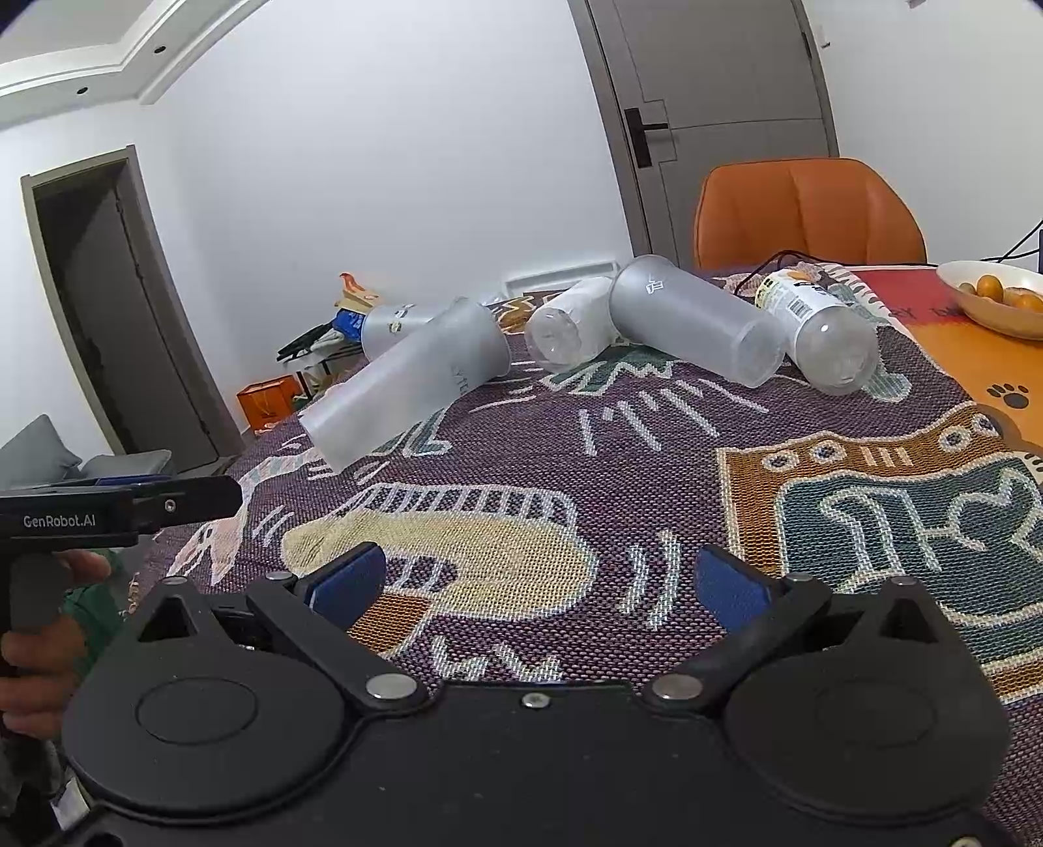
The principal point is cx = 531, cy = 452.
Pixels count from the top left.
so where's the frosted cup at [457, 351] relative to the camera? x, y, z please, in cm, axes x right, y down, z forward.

(-6.5, -7.1, 41.0)

